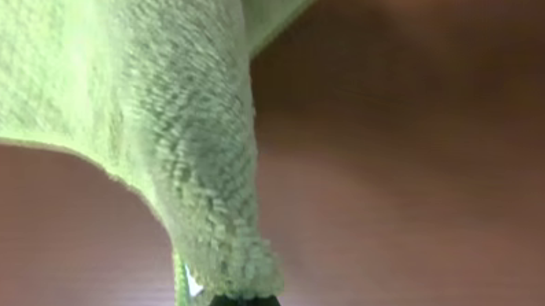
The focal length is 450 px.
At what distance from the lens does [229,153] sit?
11.9 cm

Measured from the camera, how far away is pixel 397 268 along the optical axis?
18.1 centimetres

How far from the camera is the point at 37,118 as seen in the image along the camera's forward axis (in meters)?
0.212

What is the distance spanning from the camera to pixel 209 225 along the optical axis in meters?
0.101

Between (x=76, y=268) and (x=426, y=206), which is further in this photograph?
(x=76, y=268)

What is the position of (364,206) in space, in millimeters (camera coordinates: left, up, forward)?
(-37, -22, 185)

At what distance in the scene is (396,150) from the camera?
18.4 centimetres

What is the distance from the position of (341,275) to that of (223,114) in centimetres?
9.3

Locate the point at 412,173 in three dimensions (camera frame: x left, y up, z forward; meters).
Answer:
(-0.055, -0.008, 0.182)

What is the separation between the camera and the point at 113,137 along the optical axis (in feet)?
0.656

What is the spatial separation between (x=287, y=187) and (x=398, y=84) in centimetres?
6.2

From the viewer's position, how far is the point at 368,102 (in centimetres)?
18.7

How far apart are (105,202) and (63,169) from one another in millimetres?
28

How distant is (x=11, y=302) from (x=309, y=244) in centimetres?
15.1

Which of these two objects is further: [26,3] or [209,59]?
[26,3]

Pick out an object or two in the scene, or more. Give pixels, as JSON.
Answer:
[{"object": "cloth", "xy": [118, 65]}]

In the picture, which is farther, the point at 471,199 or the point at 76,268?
the point at 76,268

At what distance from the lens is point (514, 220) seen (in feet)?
0.575
